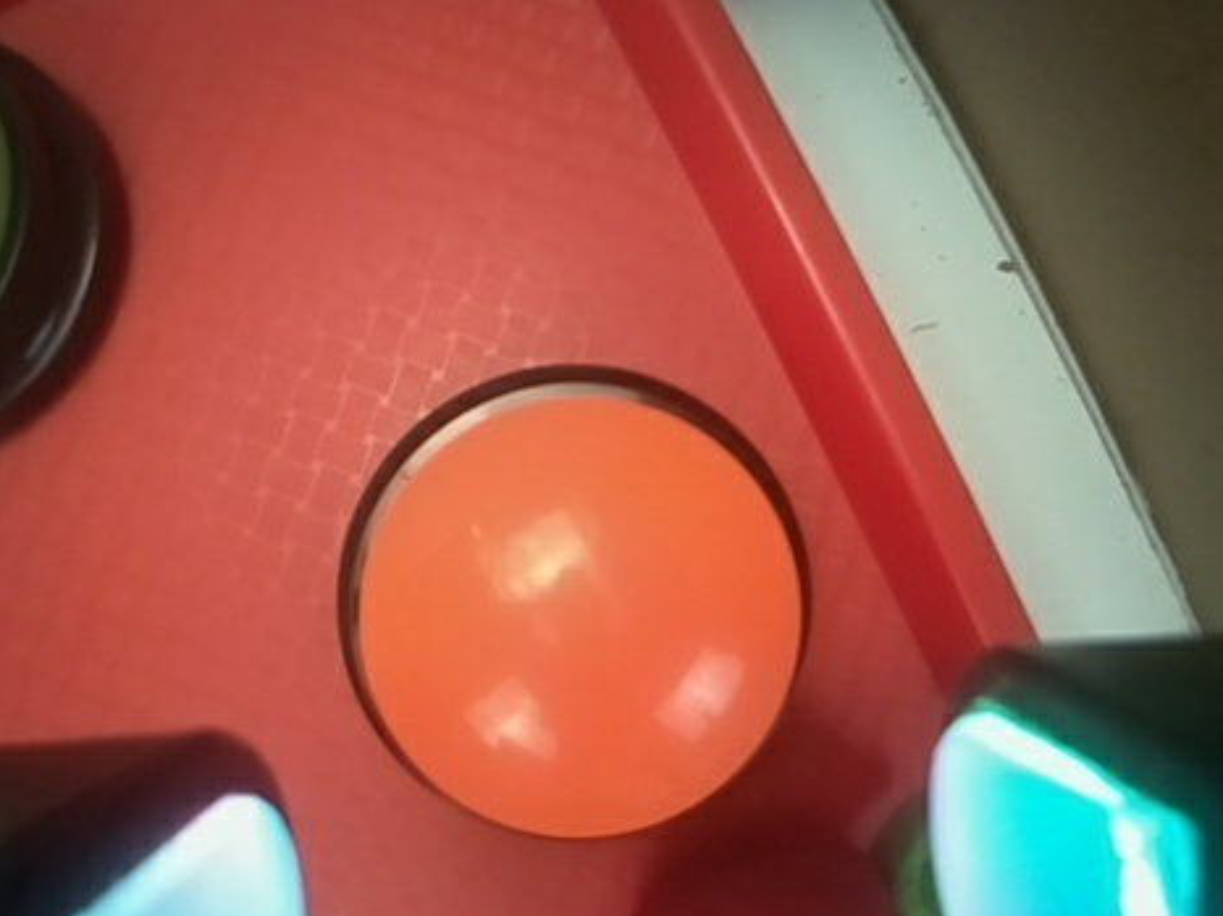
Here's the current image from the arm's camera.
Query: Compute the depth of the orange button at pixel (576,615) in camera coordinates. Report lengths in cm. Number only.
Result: 13.4
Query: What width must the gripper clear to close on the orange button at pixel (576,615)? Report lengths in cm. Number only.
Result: 7.6
